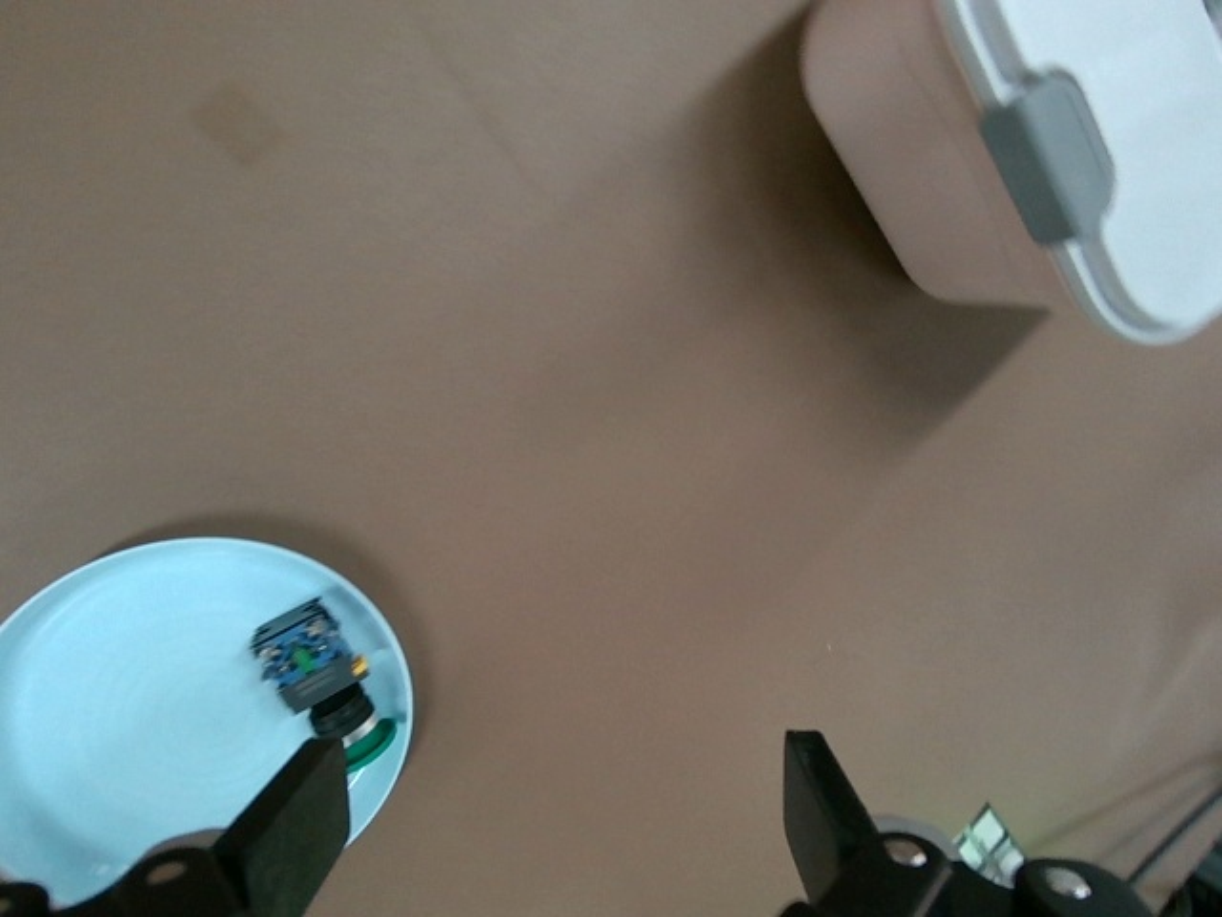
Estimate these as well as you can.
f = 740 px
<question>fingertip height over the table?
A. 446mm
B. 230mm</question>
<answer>B. 230mm</answer>
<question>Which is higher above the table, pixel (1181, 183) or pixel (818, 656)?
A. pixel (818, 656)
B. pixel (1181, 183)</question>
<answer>B. pixel (1181, 183)</answer>
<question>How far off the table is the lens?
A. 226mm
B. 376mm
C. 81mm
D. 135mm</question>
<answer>B. 376mm</answer>
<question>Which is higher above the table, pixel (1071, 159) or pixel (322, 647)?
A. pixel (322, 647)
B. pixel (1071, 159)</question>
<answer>B. pixel (1071, 159)</answer>
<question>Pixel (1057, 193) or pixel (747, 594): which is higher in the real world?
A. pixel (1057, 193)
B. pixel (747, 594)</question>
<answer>A. pixel (1057, 193)</answer>
